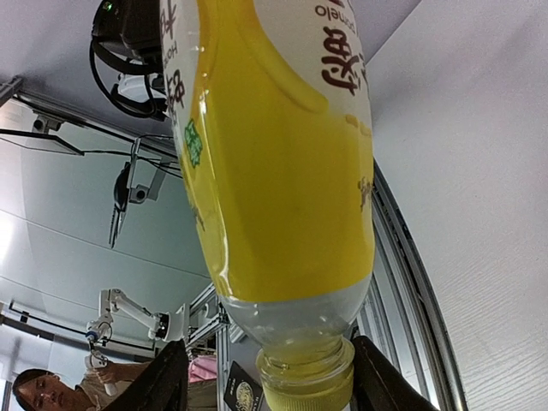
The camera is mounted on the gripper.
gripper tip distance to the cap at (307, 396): 23mm.
